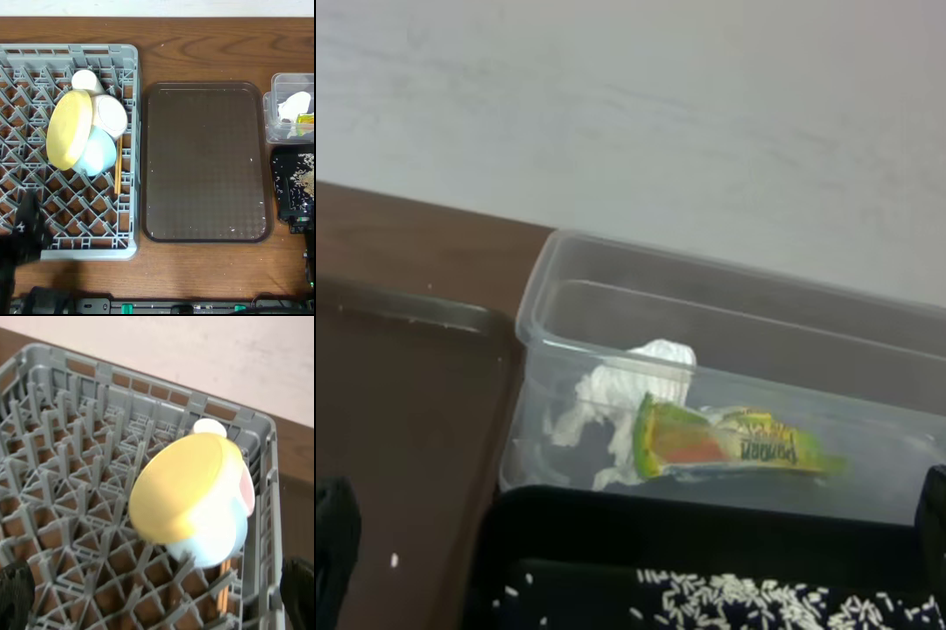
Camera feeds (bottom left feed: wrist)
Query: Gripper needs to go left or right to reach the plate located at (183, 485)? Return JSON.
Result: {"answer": "right"}
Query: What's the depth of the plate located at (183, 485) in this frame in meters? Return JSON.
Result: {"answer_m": 0.366}
